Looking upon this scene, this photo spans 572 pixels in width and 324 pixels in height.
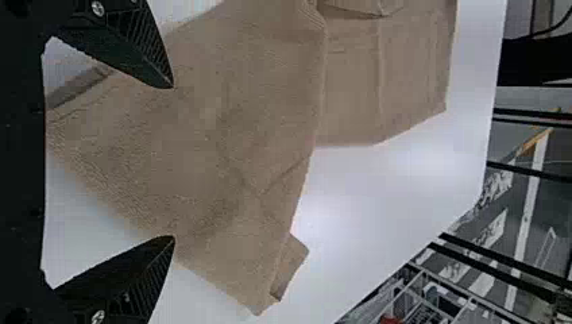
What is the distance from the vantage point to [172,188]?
27.5cm

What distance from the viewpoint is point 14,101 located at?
8.9 cm

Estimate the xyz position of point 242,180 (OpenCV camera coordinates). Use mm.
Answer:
(-51, 21, 313)

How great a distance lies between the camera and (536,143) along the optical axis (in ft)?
13.785

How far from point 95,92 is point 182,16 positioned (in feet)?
0.313

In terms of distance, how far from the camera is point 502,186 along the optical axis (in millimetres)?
3620

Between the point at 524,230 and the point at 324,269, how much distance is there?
19.485ft

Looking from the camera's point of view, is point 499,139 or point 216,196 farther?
point 499,139

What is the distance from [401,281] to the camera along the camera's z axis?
6.443ft

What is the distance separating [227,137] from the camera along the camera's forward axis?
0.979 ft

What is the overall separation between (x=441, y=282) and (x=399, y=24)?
1850mm

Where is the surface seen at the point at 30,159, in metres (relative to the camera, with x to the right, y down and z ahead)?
(-0.083, 0.000, 0.092)

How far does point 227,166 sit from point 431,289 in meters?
2.696

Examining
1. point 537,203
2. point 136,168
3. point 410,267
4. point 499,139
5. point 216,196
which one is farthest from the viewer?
point 537,203

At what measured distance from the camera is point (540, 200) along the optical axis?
16.915ft

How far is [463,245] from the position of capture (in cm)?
188.1

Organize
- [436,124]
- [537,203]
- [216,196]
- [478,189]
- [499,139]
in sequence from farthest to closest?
[537,203]
[499,139]
[478,189]
[436,124]
[216,196]

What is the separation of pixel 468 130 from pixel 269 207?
1.813 feet

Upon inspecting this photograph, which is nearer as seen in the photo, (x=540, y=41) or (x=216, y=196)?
(x=216, y=196)

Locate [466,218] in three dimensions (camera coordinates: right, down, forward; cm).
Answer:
(183.3, 59.8, 303.5)

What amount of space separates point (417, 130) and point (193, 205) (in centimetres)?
41.2

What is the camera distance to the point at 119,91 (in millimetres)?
233
